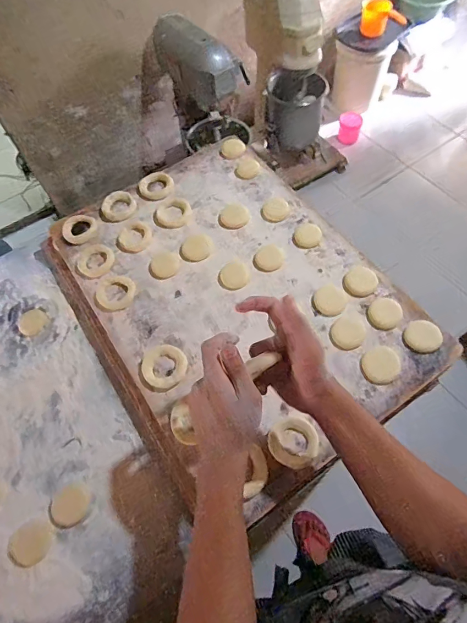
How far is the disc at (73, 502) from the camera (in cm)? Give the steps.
Opposite edges: (70, 483), (70, 527)
Physical size ≈ 6.1 cm
Size in pixels = 527 - 483 = 44 px
Focal length ≈ 390 px
Depth = focal length · physical size / size in pixels = 390 · 6.1 / 44 = 54.1 cm
